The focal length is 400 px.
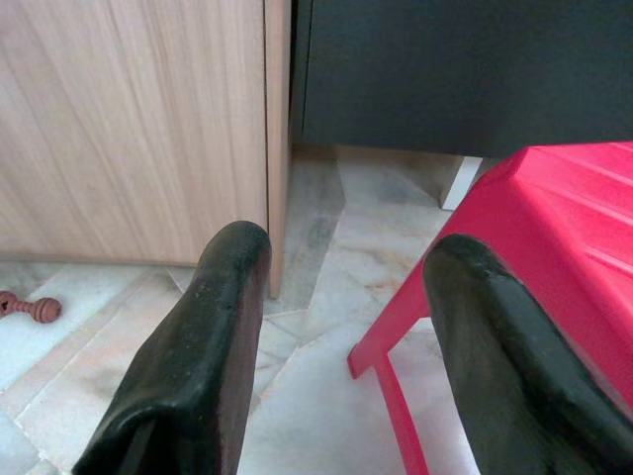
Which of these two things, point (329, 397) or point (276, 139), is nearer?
point (276, 139)

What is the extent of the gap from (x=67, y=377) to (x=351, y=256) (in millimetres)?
521

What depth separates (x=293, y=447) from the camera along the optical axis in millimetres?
574

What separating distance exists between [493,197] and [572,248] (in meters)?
0.079

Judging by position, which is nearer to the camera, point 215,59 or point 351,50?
point 215,59

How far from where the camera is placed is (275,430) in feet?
1.924

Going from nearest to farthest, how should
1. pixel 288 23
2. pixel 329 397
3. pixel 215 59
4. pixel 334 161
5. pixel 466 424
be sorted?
pixel 466 424 → pixel 215 59 → pixel 288 23 → pixel 329 397 → pixel 334 161

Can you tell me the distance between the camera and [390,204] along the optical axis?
0.927 metres

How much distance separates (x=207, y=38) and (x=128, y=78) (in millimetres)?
97

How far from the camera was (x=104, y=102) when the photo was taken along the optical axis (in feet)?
1.387

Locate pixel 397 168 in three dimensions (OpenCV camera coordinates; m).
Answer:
(0.196, -0.175, 1.010)

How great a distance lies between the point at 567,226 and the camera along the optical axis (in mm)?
262

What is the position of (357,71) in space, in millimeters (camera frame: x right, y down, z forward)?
(55, -236, 568)

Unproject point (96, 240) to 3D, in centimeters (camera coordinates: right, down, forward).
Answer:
(-33.6, 0.3, 60.8)

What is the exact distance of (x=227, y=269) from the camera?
77mm

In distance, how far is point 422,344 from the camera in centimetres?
69.1

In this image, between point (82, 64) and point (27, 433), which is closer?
point (82, 64)

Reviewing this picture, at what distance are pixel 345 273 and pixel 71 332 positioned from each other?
0.480m

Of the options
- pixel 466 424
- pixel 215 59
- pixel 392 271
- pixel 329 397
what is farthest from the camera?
pixel 392 271

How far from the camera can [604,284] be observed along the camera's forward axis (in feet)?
0.752

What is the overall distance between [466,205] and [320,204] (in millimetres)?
571

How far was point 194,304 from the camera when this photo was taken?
0.067 meters

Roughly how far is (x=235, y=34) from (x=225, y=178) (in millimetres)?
183
